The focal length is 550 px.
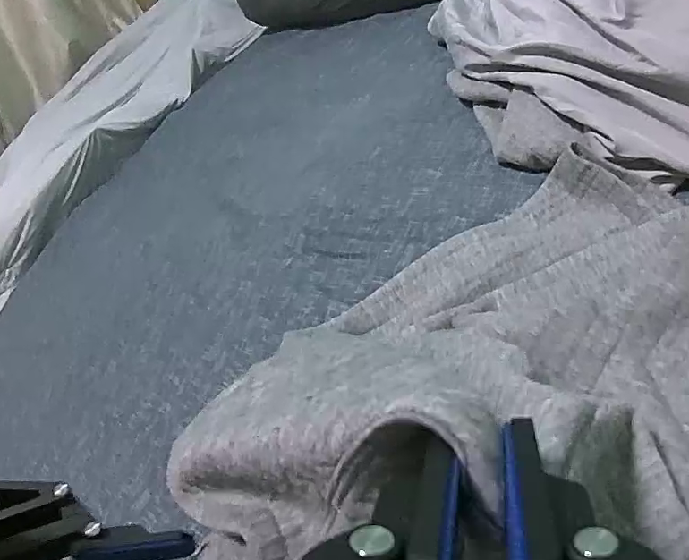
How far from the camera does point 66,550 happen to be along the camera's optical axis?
21.2cm

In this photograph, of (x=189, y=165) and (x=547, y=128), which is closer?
(x=547, y=128)

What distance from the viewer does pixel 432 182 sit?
0.53m

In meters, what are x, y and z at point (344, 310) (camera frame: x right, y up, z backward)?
(0.000, -0.026, -0.472)

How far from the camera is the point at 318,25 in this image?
1063 millimetres

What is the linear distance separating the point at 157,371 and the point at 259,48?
0.86 meters

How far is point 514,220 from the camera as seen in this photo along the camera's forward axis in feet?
1.42

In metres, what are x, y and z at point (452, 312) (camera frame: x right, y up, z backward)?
(0.076, -0.023, -0.386)

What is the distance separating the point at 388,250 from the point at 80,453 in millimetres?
401

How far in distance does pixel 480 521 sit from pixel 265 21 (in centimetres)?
124.6

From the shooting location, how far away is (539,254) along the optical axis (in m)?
0.39

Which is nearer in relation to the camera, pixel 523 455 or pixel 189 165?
pixel 523 455

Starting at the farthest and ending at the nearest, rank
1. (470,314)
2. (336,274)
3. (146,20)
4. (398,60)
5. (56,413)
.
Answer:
1. (146,20)
2. (398,60)
3. (56,413)
4. (336,274)
5. (470,314)

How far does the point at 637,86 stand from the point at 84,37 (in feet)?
6.21

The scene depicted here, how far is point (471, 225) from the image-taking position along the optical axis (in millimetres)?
471

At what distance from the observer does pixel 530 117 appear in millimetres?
462

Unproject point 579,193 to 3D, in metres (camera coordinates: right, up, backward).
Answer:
(0.187, 0.072, -0.412)

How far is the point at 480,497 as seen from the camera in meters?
0.10

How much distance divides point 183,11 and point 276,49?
459 millimetres

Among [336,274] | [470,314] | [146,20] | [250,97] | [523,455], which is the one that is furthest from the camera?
[146,20]

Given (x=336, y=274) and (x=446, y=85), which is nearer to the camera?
(x=336, y=274)

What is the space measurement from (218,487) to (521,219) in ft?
1.13

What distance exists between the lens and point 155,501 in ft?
1.46
